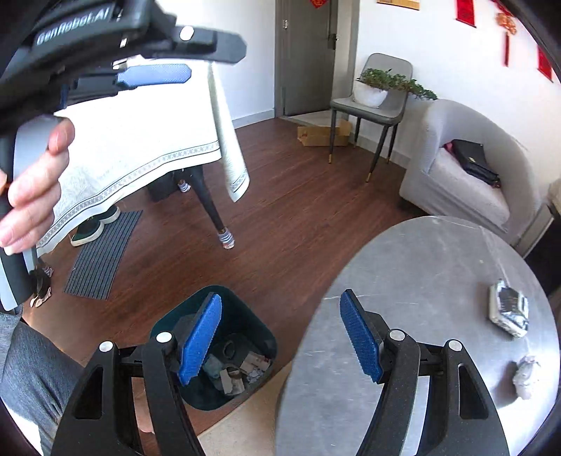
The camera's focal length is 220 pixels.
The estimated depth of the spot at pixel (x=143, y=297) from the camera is 697 mm.
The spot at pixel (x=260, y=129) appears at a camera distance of 1824 mm.
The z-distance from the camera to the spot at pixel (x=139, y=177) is 410 mm.
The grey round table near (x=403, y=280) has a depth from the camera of 182 mm.
